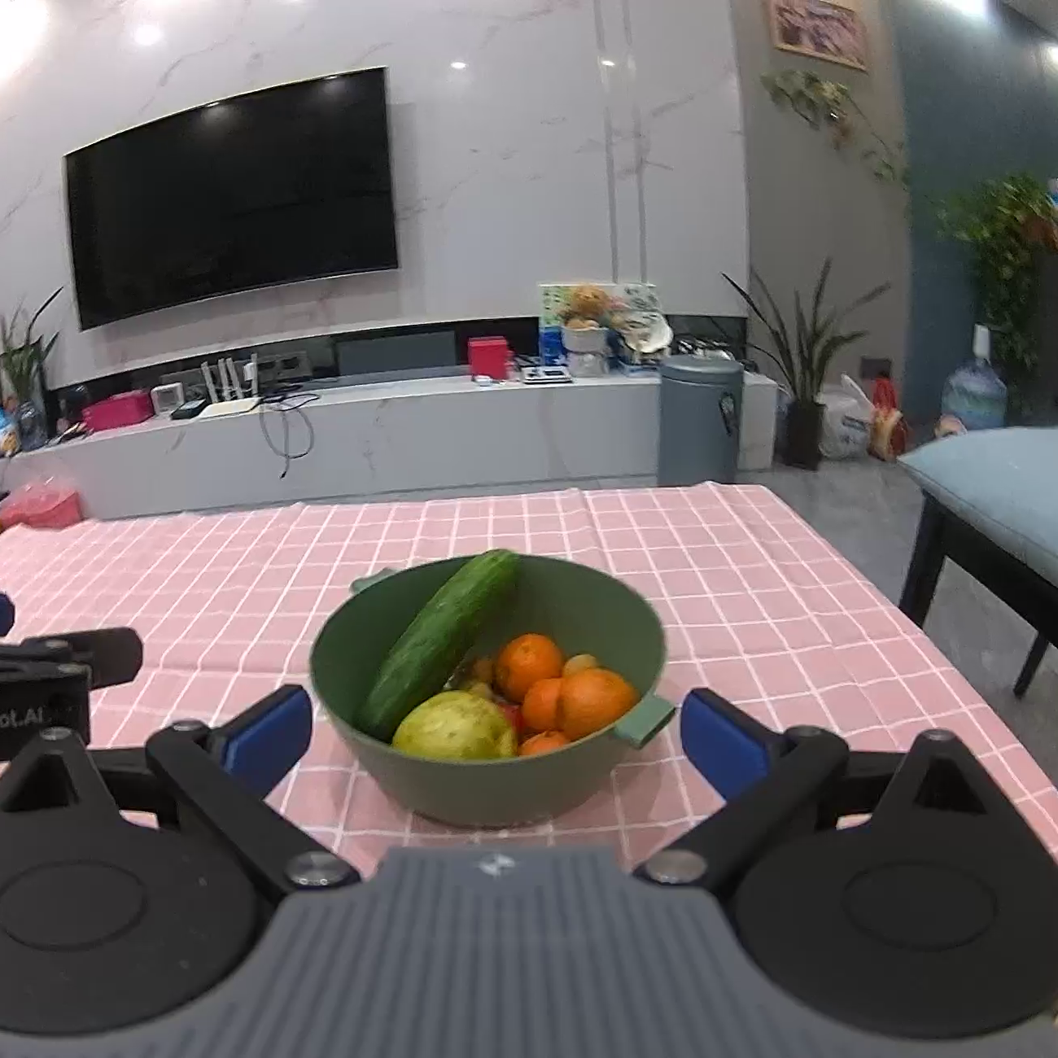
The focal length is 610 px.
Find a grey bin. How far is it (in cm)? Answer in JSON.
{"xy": [698, 391], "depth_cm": 155.2}
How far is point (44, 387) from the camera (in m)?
1.876
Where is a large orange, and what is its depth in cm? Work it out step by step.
Position in the image: (594, 696)
Edge pixels: (558, 714), (628, 683)
Apparent size = √((628 - 558)² + (714 - 683)²) = 77 px
True size ≈ 4.0 cm
Distance = focal length · true size / apparent size = 610 · 4.0 / 77 = 31.7 cm
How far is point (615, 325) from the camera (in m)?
1.881
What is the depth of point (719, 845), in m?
0.062
